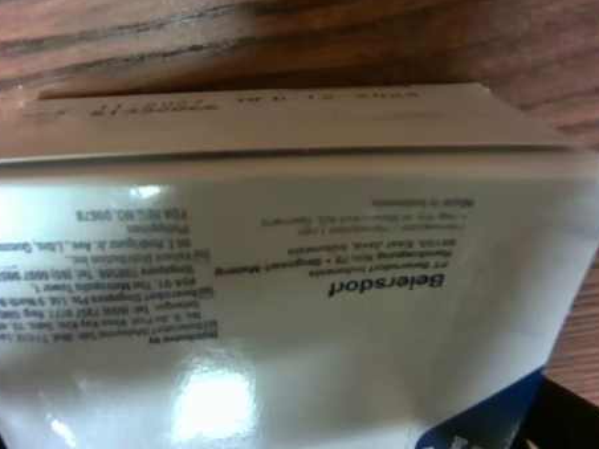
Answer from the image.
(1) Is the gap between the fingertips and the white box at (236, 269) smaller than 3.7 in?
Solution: yep
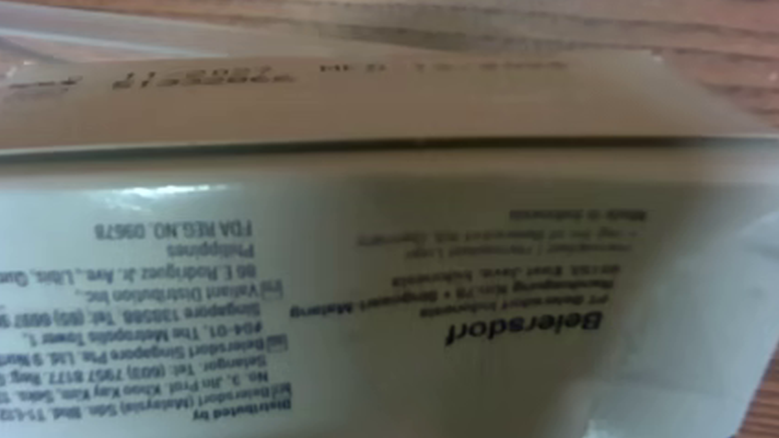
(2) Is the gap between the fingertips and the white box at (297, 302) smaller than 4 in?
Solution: yep
